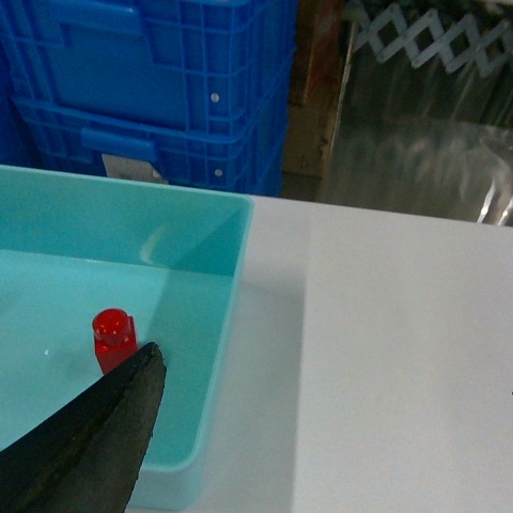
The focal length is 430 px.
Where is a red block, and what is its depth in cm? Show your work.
Position in the image: (113, 337)
Edges: (94, 342), (135, 336)
Span in the image = √((135 - 94)² + (342 - 336)²) = 41 px
True span ≈ 3.0 cm
Depth = focal length × true span / span in the image = 430 × 3.0 / 41 = 31.5 cm
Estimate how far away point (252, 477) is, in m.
0.32
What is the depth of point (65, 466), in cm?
6.5
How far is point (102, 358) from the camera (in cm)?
33.3
